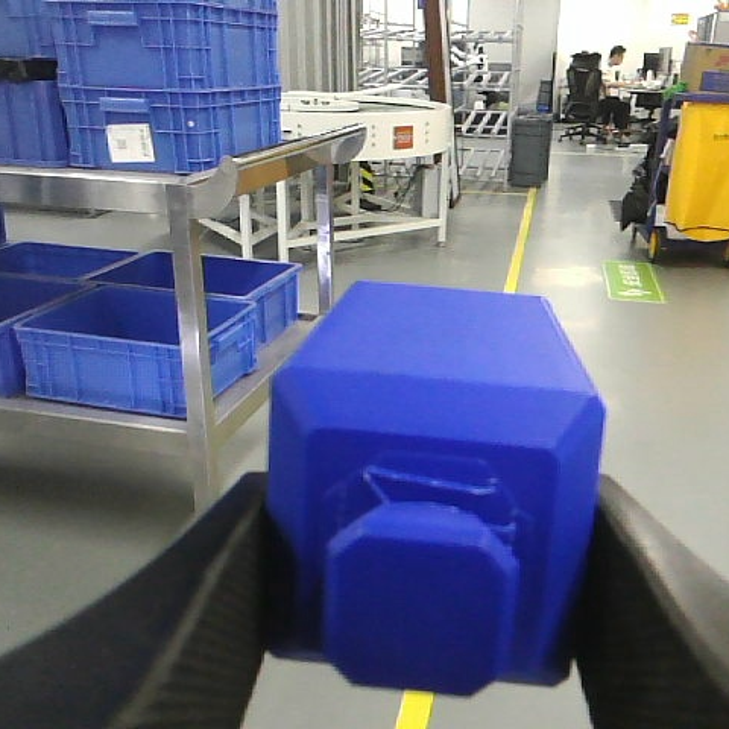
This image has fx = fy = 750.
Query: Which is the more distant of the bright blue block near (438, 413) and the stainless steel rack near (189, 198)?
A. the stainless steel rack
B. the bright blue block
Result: A
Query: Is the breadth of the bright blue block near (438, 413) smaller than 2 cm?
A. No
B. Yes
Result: A
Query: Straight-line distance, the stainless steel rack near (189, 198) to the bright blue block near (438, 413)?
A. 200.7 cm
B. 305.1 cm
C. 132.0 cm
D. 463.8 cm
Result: C
